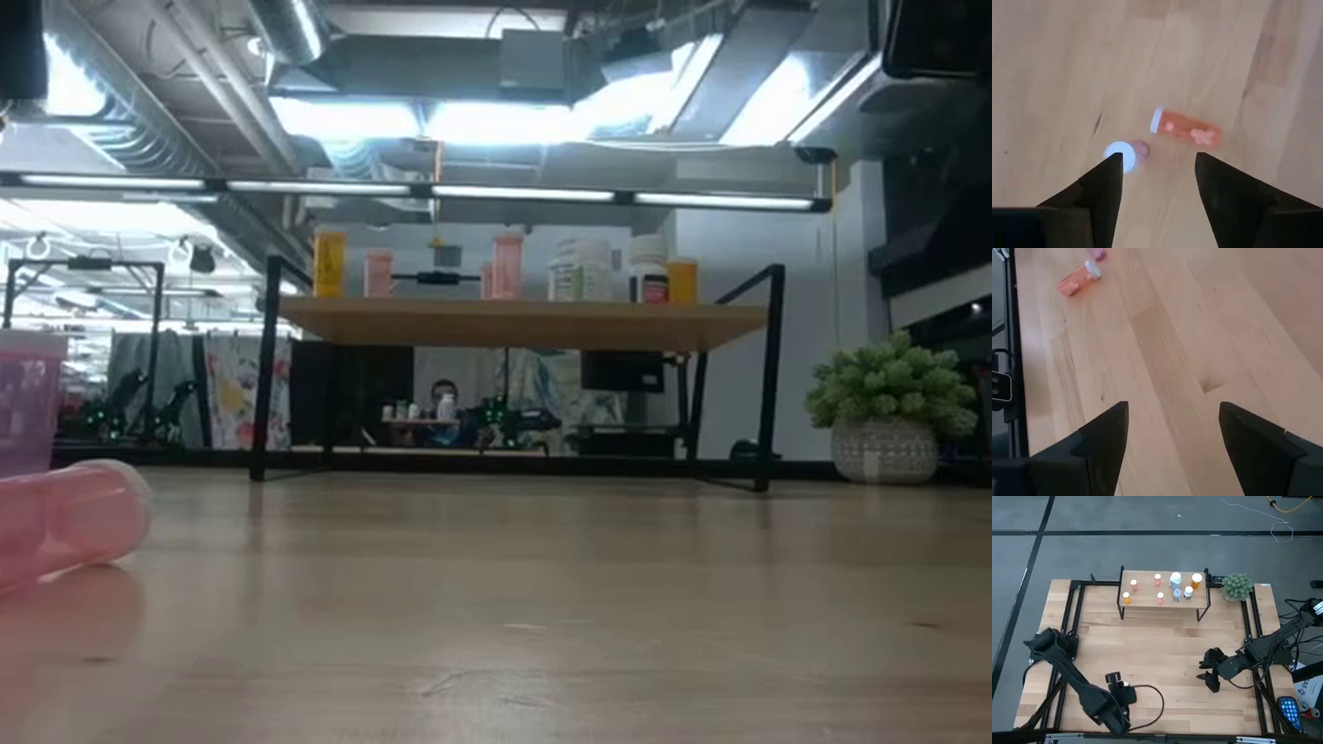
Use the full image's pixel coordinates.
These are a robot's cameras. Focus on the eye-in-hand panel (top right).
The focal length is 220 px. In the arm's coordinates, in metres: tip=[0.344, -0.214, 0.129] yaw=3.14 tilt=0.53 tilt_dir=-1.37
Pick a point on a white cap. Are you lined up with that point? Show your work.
White cap: at (1156, 120)
Spot straight below the gripper: (1162, 164)
Gap right in the image ≈ -0.005 m
Gap up in the image ≈ 0.051 m
Image right, in the arm's axes = (cos(yaw), sin(yaw)) = (cos(3.14), sin(3.14)) = (-1.000, 0.002)
Image up, in the arm's axes = (-sin(yaw), cos(yaw)) = (-0.002, -1.000)
Move = gap right * image right + gap up * image up = -0.005 * (-1.000, 0.002) + 0.051 * (-0.002, -1.000) = (0.005, -0.051) m
New position = tip + move = (0.344, -0.214) + (0.005, -0.051) = (0.349, -0.265) m
Length of the move = sqrt(0.005^2 + (-0.051)^2) = 0.051 m
Lined up (within 0.02 m)? 0.051 >= 0.02, so no
